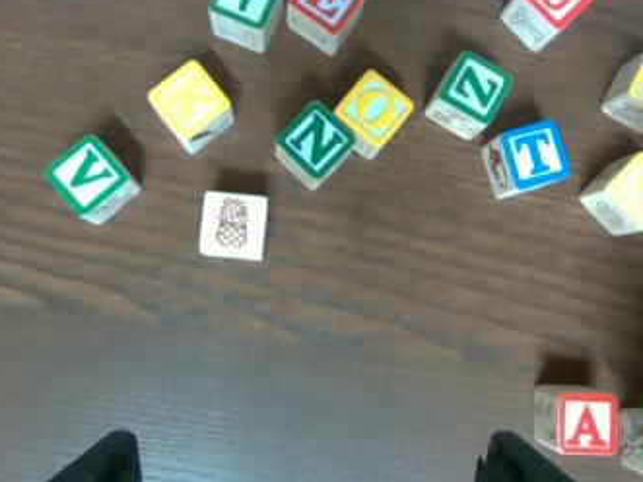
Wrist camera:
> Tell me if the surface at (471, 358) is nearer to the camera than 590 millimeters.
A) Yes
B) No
A)
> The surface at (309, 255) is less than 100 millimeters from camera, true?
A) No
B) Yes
A)
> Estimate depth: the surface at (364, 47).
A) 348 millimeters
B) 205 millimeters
A)
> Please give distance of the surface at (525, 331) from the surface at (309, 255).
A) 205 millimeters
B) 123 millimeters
B)
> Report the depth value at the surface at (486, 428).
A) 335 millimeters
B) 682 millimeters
A)
